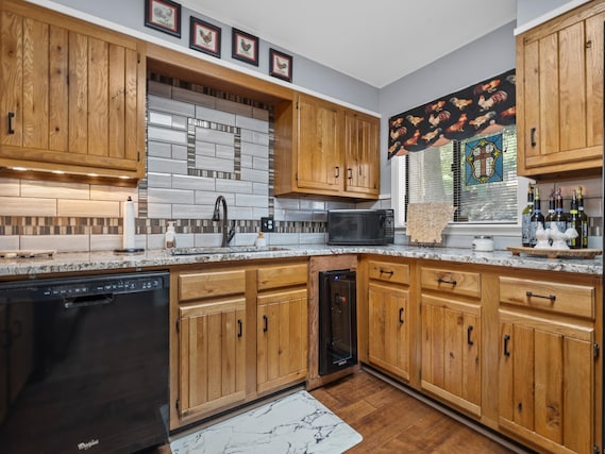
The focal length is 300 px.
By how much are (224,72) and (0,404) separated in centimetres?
213

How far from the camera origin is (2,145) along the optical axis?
1385 millimetres

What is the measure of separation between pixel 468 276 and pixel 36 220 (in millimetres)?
2504

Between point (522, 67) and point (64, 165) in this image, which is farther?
point (522, 67)

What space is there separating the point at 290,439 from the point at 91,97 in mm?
2147

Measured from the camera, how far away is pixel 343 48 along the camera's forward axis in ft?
8.28

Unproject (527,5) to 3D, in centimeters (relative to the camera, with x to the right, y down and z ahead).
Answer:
(133, -131, 184)

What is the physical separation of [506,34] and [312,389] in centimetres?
289

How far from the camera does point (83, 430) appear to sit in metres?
1.29

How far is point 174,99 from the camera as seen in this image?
212cm

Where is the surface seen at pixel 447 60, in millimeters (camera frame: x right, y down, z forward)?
(1216, -1414, 2603)

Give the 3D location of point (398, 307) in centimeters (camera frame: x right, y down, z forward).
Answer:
(66, 56, 213)

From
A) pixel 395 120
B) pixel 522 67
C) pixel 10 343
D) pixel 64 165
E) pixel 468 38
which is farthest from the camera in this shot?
pixel 395 120

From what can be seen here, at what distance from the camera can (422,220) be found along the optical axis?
250 cm

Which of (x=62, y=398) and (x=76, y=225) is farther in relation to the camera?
(x=76, y=225)

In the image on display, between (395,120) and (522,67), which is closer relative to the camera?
(522,67)

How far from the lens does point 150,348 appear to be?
1451mm

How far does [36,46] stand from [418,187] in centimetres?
286

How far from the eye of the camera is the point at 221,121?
7.69 feet

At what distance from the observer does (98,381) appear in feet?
4.33

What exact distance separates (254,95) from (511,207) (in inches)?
83.6

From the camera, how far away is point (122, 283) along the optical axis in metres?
1.37

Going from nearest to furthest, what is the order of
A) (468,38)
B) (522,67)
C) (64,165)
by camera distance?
(64,165) → (522,67) → (468,38)
